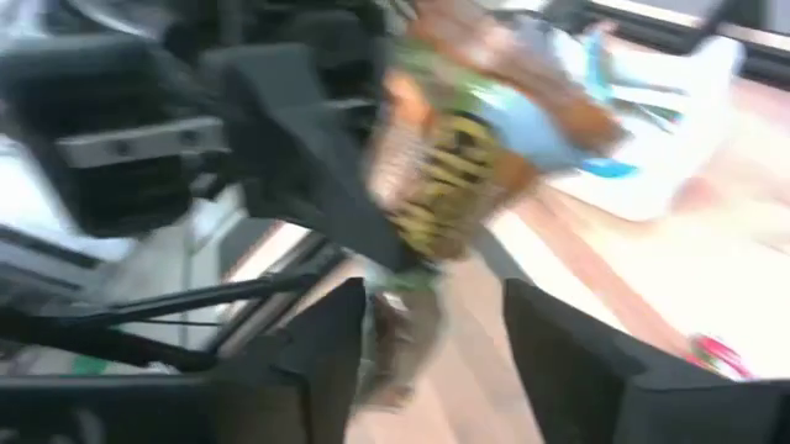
With respect to the gripper tips, the lateral displacement of the bar at (464, 160) is 0.4 cm to the right.
From the hand camera's perspective, the bar at (464, 160) is offset from the gripper centerline by 3.8 cm up.
